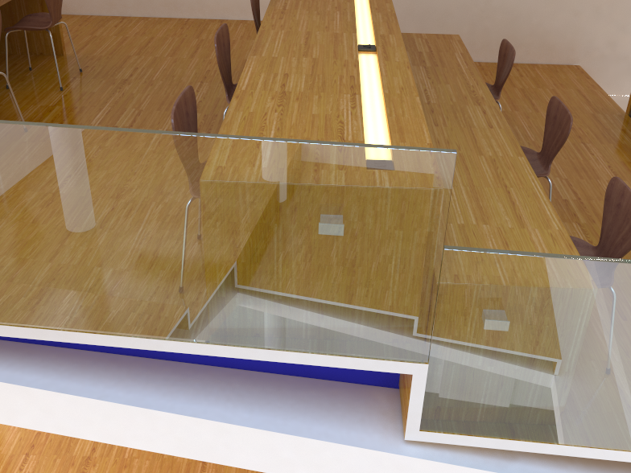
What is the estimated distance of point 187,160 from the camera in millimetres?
2130

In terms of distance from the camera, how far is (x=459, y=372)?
7.92 feet

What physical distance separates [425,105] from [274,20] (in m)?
0.99

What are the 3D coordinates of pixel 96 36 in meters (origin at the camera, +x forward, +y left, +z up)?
(5.90, 1.80, 1.65)

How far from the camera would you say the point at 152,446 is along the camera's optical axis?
2681 mm

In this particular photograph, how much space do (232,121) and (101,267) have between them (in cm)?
73

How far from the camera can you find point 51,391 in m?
2.60

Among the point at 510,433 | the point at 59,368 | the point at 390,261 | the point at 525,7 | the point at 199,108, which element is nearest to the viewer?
the point at 390,261

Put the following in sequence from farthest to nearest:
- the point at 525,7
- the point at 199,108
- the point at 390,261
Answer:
the point at 525,7 > the point at 199,108 > the point at 390,261

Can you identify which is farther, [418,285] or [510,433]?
[510,433]

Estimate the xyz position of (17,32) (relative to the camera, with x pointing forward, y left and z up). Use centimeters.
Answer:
(533, 222, 152)

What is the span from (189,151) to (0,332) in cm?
106

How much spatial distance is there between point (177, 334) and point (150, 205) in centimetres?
50

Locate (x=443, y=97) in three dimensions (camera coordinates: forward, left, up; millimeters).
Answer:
(3891, -695, 752)

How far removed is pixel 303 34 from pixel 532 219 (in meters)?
1.68

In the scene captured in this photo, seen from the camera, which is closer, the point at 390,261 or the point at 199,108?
the point at 390,261

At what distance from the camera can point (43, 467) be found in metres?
5.49

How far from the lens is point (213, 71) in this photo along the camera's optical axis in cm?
515

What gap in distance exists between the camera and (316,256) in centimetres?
225

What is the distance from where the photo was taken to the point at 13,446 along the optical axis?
18.6 ft

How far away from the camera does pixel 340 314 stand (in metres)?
2.35

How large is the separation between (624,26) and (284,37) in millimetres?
4097
